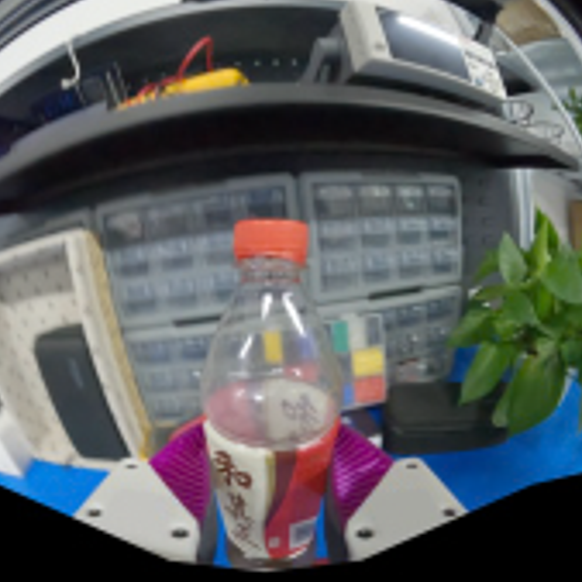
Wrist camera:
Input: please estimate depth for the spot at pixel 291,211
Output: about 389 mm
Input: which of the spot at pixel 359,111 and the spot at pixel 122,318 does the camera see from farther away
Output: the spot at pixel 122,318
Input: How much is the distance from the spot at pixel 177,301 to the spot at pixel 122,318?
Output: about 89 mm
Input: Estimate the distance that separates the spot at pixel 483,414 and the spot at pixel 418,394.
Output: about 109 mm
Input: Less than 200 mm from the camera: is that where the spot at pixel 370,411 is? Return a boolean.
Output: false
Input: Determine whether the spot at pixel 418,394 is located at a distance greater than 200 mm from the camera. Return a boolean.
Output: true
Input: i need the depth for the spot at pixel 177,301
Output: about 395 mm
